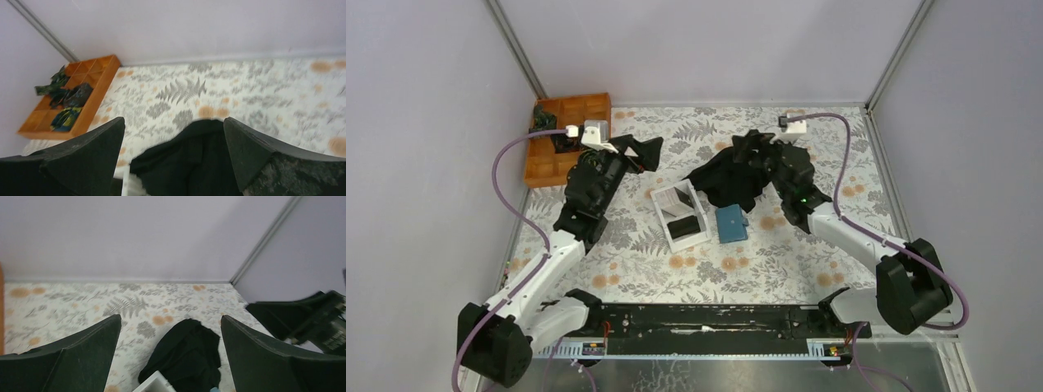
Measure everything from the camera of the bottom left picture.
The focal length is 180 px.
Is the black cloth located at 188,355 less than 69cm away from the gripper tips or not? yes
